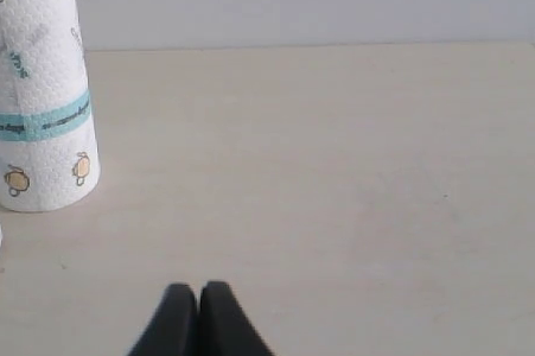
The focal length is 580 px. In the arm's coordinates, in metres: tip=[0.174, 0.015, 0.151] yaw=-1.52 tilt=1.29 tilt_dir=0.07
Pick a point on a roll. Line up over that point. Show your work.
Roll: pixel (20, 51)
Spot straight below the gripper: below the image
Offset right in the image ≈ -0.112 m
Offset up in the image ≈ 0.258 m
Image right, in the arm's axes = (cos(yaw), sin(yaw)) = (cos(-1.52), sin(-1.52)) = (0.051, -0.999)
Image up, in the arm's axes = (-sin(yaw), cos(yaw)) = (0.999, 0.051)
Move = offset right · image right + offset up · image up = -0.112 · (0.051, -0.999) + 0.258 · (0.999, 0.051) = (0.252, 0.125) m
Target = tip + move = (0.174, 0.015) + (0.252, 0.125) = (0.426, 0.140) m
Length of the move = √(0.252² + 0.125²) = 0.281 m
Lined up before moving (within 0.02 m)? 0.281 ≥ 0.02, so no
